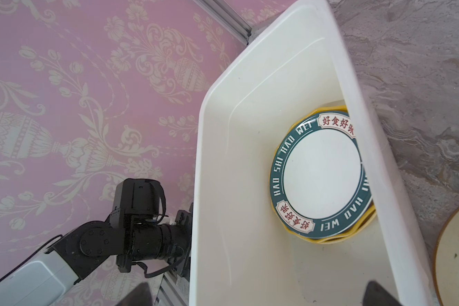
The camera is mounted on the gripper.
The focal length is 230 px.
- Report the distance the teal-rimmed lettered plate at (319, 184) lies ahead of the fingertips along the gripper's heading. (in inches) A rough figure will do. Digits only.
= 9
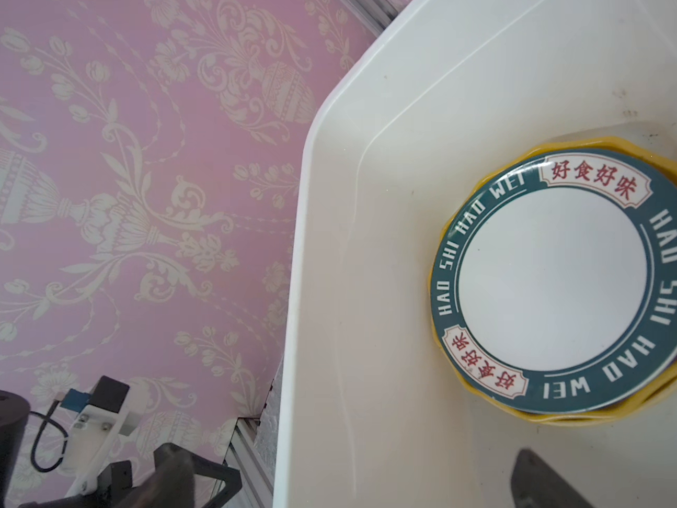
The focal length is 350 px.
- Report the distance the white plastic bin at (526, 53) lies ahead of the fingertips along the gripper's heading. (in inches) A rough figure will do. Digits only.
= 9
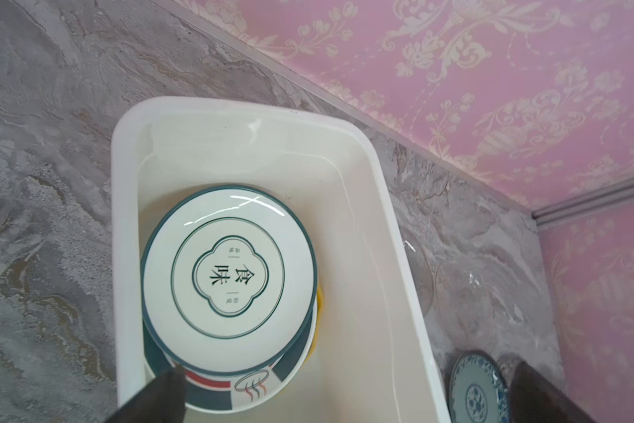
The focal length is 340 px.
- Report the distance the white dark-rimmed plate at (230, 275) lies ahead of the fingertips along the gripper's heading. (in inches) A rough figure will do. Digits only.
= 9
